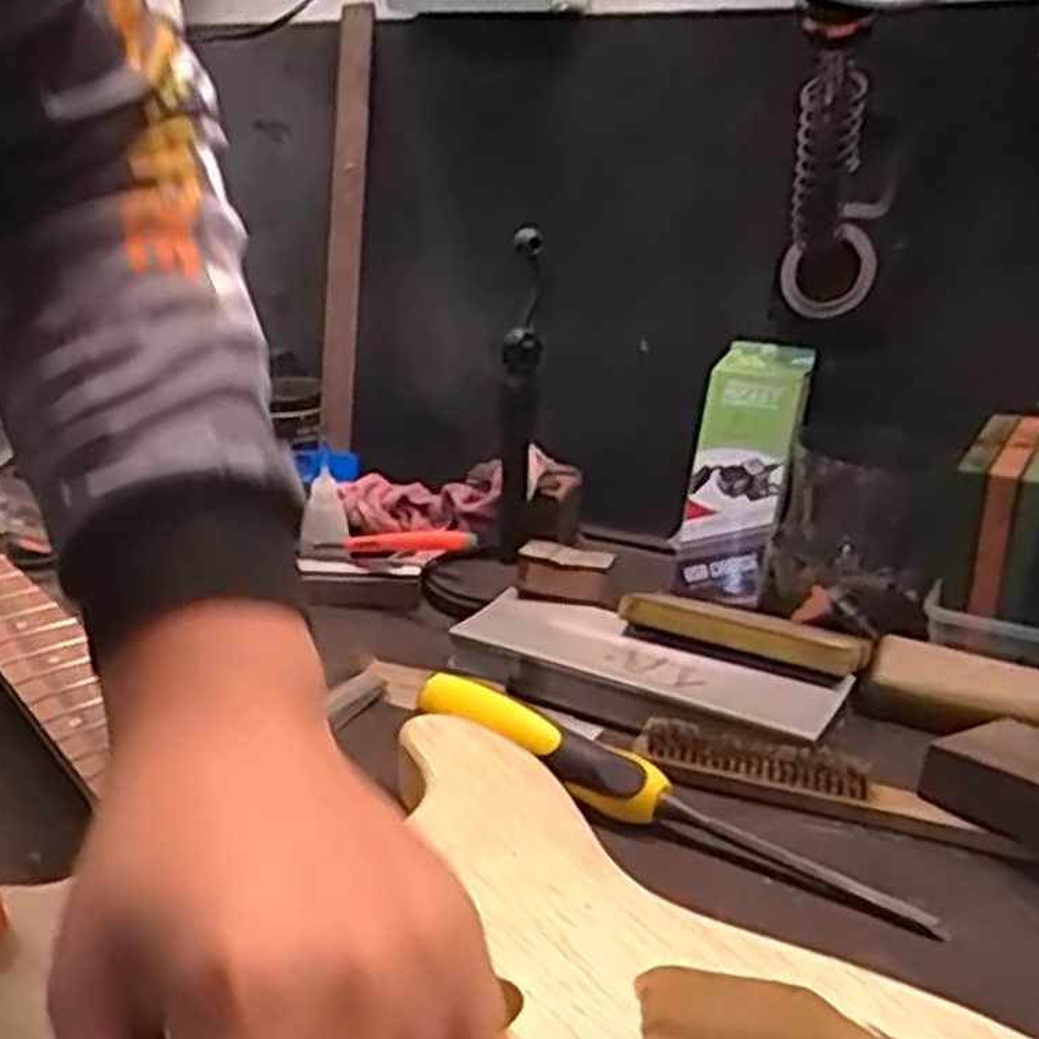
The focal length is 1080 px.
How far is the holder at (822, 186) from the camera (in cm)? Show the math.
Edge pixels: (847, 52), (815, 322)
True size ≈ 14.3 cm
Apparent size = √((847 − 815)² + (322 − 52)²) = 272 px
Depth = focal length × true size / apparent size = 1080 × 14.3 / 272 = 56.8 cm
